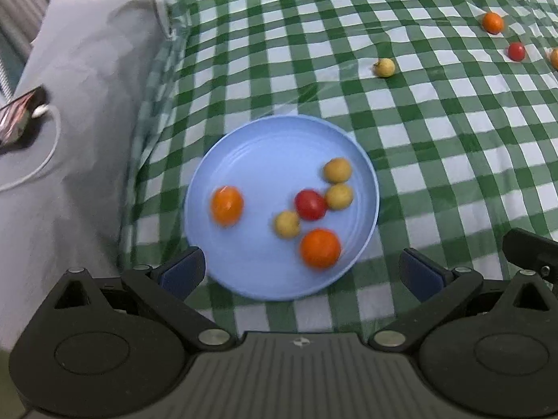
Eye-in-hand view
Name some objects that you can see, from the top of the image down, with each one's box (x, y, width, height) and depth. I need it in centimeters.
1. orange fruit: [482, 12, 22, 23], 36.4 cm
2. red cherry tomato: [507, 42, 19, 20], 34.2 cm
3. small yellow-green fruit: [373, 58, 23, 20], 36.1 cm
4. blue plate: [185, 115, 194, 185], 32.5 cm
5. small yellow-green fruit: [323, 157, 29, 27], 29.4 cm
6. small yellow-green fruit: [325, 183, 28, 28], 28.4 cm
7. orange fruit: [210, 186, 34, 41], 28.4 cm
8. red cherry tomato: [294, 189, 33, 32], 27.9 cm
9. small yellow-green fruit: [274, 211, 26, 28], 27.7 cm
10. orange fruit: [299, 229, 42, 40], 25.6 cm

